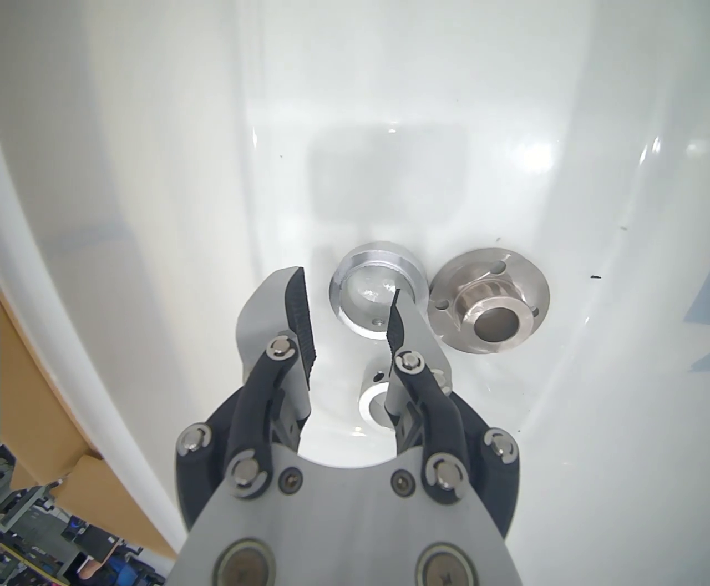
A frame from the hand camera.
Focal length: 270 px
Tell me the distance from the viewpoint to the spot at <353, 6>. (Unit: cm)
Approx. 9.6 cm
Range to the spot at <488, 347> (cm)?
Approx. 12.5 cm
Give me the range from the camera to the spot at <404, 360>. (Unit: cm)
Approx. 8.6 cm
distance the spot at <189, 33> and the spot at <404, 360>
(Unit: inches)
Approx. 6.6 in
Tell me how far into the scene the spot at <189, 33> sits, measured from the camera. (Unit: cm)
Approx. 10.9 cm
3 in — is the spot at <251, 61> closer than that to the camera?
No
